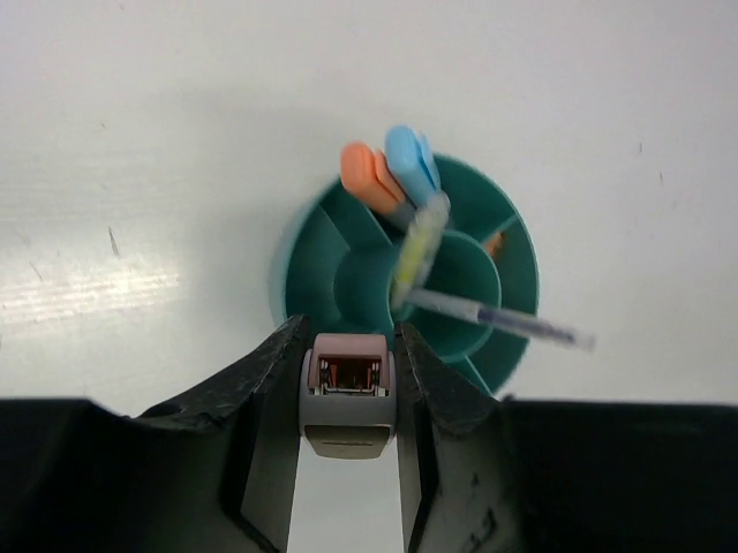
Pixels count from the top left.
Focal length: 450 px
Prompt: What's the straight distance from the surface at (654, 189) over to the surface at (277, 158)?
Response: The distance is about 13.6 inches.

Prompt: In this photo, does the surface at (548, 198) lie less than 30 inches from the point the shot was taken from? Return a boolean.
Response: True

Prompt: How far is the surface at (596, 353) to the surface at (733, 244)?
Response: Close to 8.1 inches.

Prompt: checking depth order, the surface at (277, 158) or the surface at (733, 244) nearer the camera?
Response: I'd say the surface at (277, 158).

